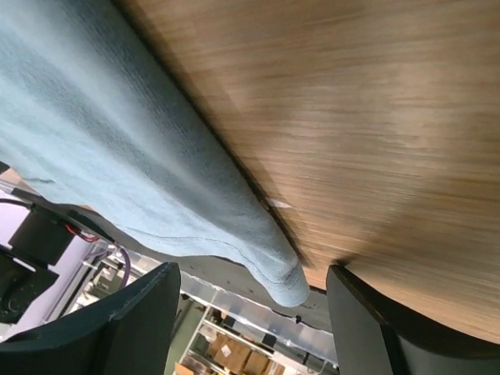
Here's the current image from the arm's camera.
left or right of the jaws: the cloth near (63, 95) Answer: left
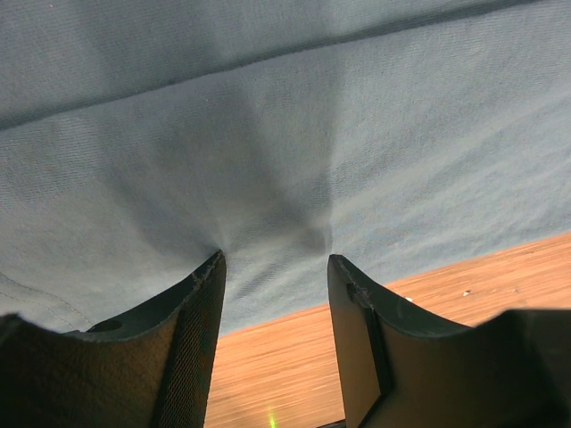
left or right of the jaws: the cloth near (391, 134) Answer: right
